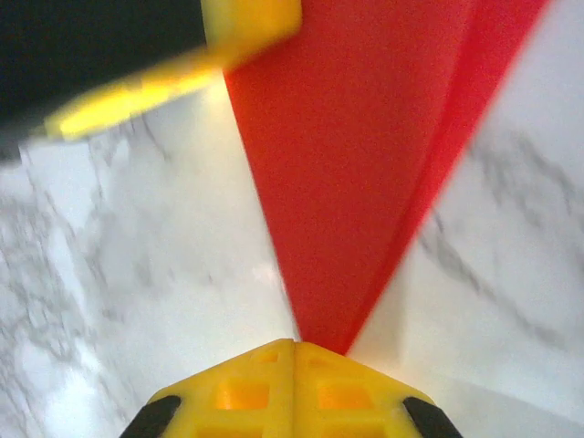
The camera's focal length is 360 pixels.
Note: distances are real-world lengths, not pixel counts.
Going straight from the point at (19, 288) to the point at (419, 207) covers 203 millimetres.
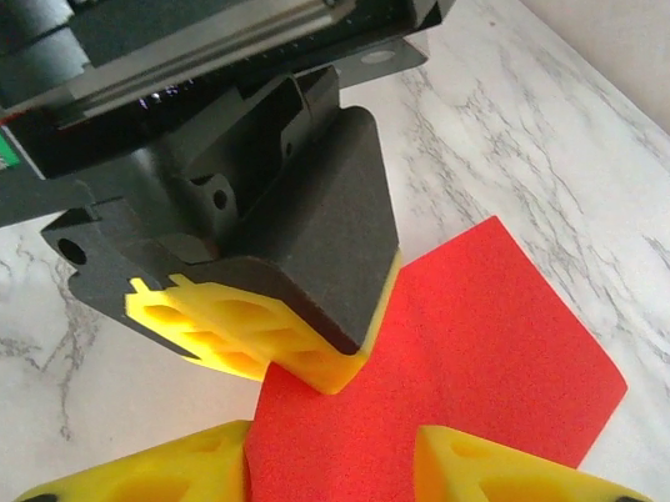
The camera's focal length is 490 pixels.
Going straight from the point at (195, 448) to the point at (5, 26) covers 66 millimetres.
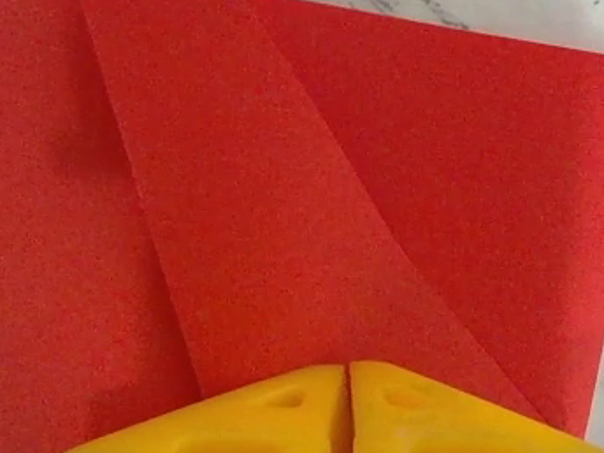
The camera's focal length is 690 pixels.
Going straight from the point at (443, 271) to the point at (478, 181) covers 13 millimetres.
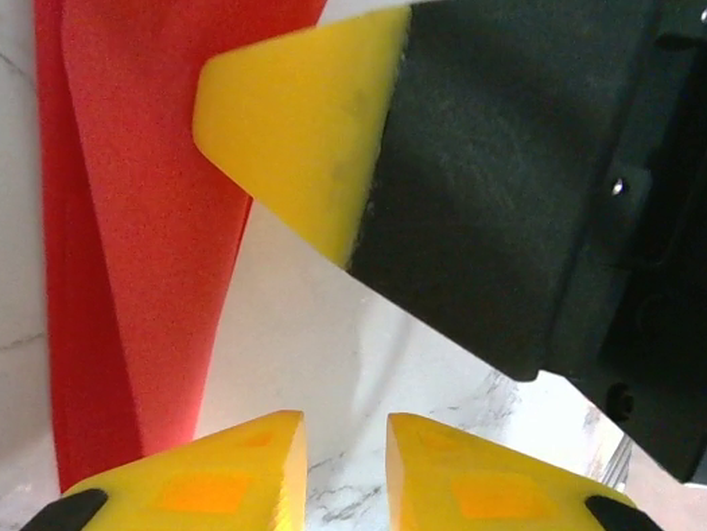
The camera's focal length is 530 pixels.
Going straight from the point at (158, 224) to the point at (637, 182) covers 80 millimetres.
